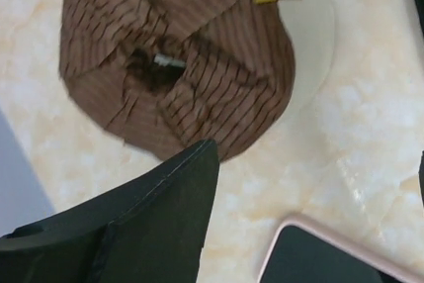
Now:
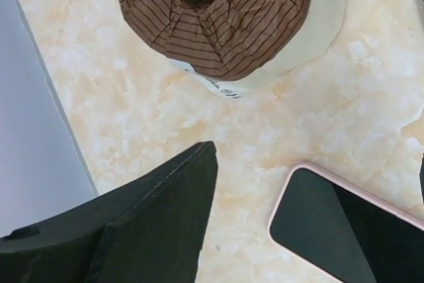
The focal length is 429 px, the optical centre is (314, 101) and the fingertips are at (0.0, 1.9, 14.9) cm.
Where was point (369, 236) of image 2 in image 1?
out of view
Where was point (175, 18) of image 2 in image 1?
[129, 102]
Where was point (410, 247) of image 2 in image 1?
out of view
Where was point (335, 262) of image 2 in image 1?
out of view
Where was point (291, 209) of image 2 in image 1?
[280, 264]
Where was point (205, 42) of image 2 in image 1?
[168, 133]
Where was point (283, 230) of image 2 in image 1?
out of view
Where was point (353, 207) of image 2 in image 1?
[348, 266]
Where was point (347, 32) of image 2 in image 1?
[337, 75]
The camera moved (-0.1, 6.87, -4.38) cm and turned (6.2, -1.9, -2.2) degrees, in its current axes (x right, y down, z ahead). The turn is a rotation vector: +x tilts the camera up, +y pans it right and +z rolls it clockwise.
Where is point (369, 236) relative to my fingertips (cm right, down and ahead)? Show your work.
Match in image 1: out of view, so can't triangulate
Estimated depth ≈ 33.2 cm
Right of the camera = (x - centre x) · depth / focal length = (369 - 314) · 33.2 / 429 = 4.3 cm
Down from the camera = (y - centre y) · depth / focal length = (236 - 101) · 33.2 / 429 = 10.4 cm
Offset = (right, down, depth) - fingertips = (4.3, 10.4, 33.2) - (0.0, 1.9, 14.9) = (4.3, 8.5, 18.3) cm
Between the fingers? no
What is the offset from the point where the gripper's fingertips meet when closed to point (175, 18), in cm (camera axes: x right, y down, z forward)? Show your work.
Match in image 1: (129, 102)
Lens distortion: small
With the camera's turn undone = (129, 102) rotated by (-6.2, 1.9, 2.2) degrees = (144, 141)
Shift in y = 141 - 18 = 123 px
Pixels from centre = 141 - 101 = 40 px
Depth = (focal length · move down - pixels from centre · move ahead) / shift = (429 · 6.87 - 40 · (-4.38)) / 123 = (2947.23 - (-175.2)) / 123 = 3122.43 / 123 = 25.4 cm
Right of the camera = (x - centre x) · depth / focal length = (175 - 314) · 25.4 / 429 = -8.2 cm
Down from the camera = (y - centre y) · depth / focal length = (18 - 101) · 25.4 / 429 = -4.9 cm
Offset = (right, down, depth) - fingertips = (-8.2, -4.9, 25.4) - (0.0, 1.9, 14.9) = (-8.2, -6.8, 10.5) cm
Between the fingers? no
